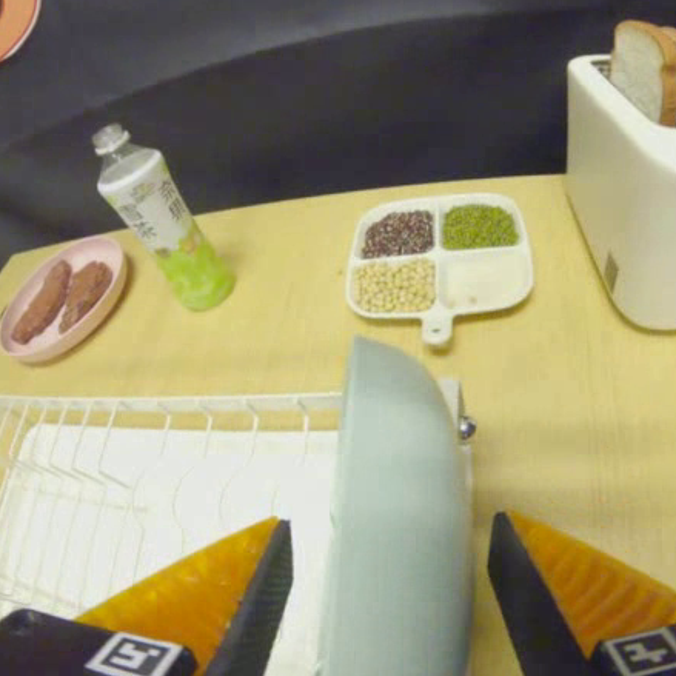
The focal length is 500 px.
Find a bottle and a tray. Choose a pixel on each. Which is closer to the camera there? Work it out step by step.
Bottle: at (160, 220), depth ≈ 37.9 cm
Tray: at (442, 256), depth ≈ 45.1 cm
Depths: 37.9 < 45.1
Closer: bottle
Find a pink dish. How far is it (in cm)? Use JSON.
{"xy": [63, 296], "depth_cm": 52.3}
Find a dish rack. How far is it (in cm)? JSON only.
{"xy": [88, 504], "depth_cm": 33.1}
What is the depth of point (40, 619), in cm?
6.5
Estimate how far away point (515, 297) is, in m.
0.41
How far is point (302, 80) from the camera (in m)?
0.52
